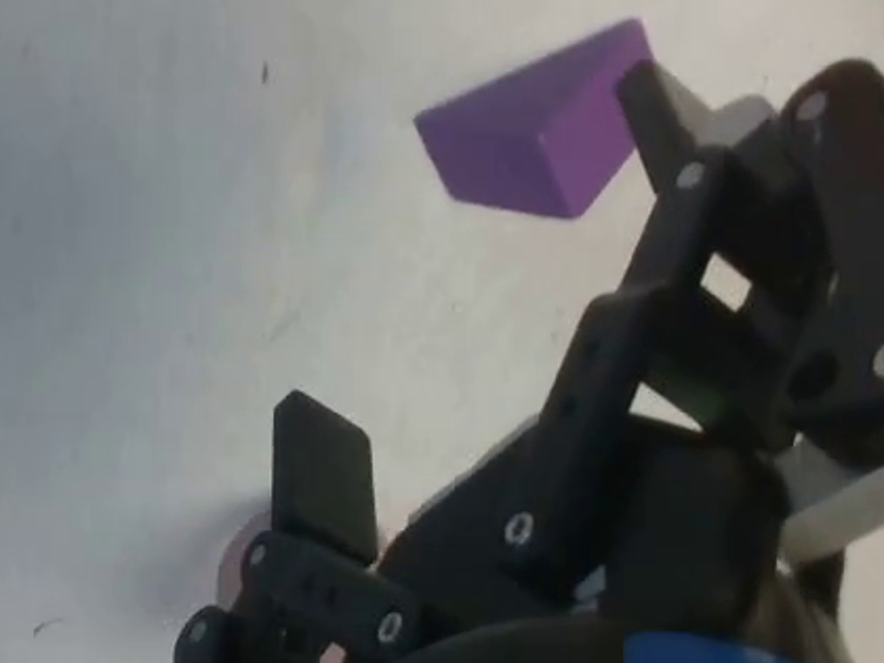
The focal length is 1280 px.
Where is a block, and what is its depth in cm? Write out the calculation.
Location: (539, 125)
Edges: (524, 66), (588, 206)
Span in pixels = sqrt((588 - 524)^2 + (206 - 66)^2) = 154 px
True span: about 3.8 cm
Distance = focal length * true span / span in pixels = 1280 * 3.8 / 154 = 31.6 cm
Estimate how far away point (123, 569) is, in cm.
46.1
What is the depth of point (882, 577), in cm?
48.4
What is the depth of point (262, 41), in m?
0.310
